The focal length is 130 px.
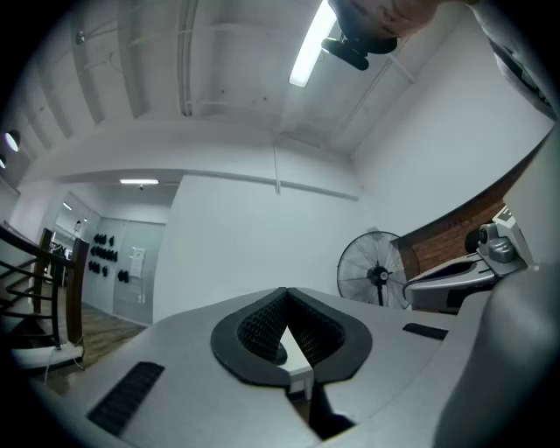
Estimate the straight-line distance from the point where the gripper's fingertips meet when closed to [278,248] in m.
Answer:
1.096

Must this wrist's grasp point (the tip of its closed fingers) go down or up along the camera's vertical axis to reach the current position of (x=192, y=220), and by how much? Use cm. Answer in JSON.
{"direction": "up", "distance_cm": 8.5}

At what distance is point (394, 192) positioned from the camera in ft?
4.727

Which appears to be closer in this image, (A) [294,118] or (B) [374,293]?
(B) [374,293]

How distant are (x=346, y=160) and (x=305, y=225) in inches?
67.06

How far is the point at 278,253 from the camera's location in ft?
3.845

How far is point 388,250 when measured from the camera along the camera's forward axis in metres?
1.041

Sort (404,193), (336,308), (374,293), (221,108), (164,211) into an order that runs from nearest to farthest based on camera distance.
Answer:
(336,308), (374,293), (404,193), (221,108), (164,211)

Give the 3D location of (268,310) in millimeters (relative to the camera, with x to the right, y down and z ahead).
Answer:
(-10, 57, 78)

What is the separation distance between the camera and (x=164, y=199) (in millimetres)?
2365

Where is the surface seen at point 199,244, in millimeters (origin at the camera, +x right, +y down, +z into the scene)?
(-706, 179, 1007)

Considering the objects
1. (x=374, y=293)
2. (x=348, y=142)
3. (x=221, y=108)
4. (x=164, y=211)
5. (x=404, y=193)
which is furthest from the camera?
(x=164, y=211)

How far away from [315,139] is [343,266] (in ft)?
6.855

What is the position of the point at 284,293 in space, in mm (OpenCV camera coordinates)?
(1, 55, 96)

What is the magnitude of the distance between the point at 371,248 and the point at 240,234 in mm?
1207

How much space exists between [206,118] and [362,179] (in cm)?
284.3

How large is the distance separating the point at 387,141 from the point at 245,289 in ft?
8.727

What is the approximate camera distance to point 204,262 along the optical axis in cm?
95.5

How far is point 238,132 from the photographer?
171.0 cm

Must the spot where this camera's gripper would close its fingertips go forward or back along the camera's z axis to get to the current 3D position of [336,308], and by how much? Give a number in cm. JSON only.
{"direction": "back", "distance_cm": 4.2}

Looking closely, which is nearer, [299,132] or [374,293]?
[374,293]

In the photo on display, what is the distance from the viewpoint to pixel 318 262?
1.234 m

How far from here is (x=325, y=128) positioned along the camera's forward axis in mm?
1869

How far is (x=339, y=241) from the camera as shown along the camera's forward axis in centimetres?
141.8

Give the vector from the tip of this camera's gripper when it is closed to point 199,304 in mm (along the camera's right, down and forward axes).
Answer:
(-642, 561, 694)

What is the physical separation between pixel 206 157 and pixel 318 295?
5.893 feet

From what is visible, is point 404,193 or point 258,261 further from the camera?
point 404,193
